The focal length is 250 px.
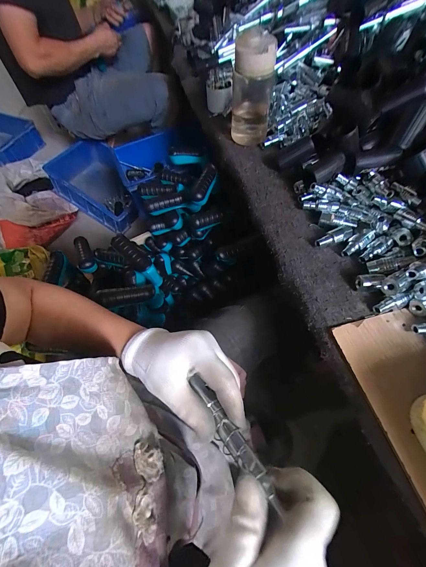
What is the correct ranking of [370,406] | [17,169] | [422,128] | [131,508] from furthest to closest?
[17,169] → [422,128] → [370,406] → [131,508]

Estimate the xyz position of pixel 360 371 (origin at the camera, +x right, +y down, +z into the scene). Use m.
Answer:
(0.160, 0.095, 0.275)

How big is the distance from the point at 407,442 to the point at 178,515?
0.247 m

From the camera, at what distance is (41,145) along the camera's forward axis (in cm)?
189.2

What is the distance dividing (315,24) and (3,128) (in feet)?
7.407

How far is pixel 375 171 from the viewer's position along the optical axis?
14.68 inches

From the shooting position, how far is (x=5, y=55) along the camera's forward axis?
100.4 cm

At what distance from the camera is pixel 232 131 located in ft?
1.722

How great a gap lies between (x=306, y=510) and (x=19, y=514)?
17.6 centimetres

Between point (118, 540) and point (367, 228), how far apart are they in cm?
42.1

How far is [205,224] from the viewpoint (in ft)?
1.835

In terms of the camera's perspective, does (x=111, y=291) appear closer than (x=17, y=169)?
Yes

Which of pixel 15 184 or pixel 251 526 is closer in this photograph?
pixel 251 526

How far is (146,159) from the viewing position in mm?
1058

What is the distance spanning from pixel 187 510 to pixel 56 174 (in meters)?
1.332

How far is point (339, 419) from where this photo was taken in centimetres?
78.8

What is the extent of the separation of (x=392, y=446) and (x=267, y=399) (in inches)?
21.69

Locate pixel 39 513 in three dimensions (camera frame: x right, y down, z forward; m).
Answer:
(-0.102, 0.136, 0.150)

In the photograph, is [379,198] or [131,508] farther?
[379,198]

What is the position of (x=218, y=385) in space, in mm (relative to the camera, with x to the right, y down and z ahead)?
(5, 90, 225)

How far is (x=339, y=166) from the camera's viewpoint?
0.387 meters

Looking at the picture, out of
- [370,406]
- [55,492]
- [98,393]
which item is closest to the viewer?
[55,492]

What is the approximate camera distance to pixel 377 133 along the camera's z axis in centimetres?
38.8
